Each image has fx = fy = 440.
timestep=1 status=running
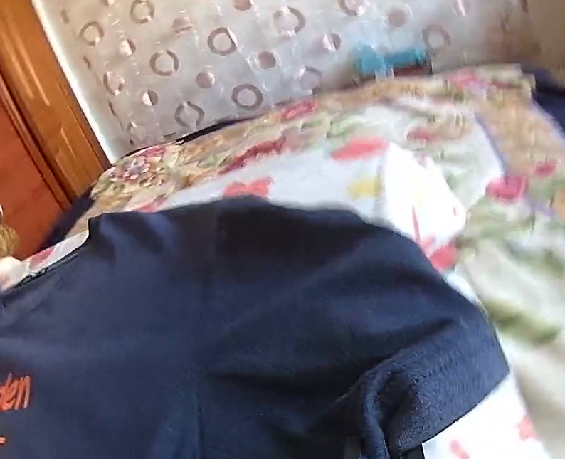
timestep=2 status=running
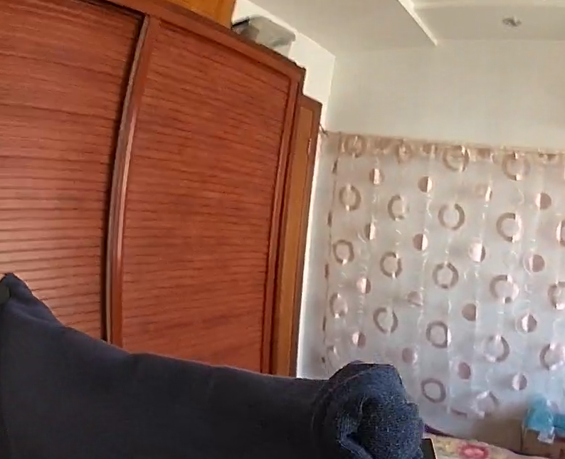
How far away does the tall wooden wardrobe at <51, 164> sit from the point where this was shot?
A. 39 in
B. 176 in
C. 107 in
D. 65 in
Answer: A.
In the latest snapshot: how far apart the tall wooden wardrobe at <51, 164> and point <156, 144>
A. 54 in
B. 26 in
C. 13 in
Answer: C.
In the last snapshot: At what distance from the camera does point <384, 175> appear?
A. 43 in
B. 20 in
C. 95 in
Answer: C.
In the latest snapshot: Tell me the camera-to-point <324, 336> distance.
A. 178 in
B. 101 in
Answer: B.
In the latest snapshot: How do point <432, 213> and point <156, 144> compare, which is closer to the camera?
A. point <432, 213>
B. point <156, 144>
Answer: B.
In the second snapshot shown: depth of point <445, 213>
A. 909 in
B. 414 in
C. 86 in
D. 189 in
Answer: C.
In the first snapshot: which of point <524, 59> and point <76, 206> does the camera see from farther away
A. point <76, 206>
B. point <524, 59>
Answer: B.
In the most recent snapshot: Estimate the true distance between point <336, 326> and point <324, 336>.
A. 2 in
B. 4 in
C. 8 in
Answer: B.
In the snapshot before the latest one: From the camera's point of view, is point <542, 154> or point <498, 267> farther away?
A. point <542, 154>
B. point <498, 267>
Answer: A.
